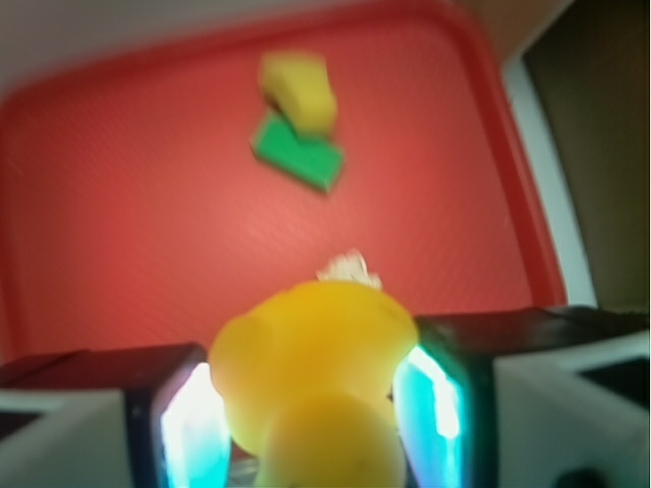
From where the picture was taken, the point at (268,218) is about 23.6cm away.
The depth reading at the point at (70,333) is 22.4cm.
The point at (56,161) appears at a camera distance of 23.3cm.
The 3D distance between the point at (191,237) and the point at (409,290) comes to 15.7cm.
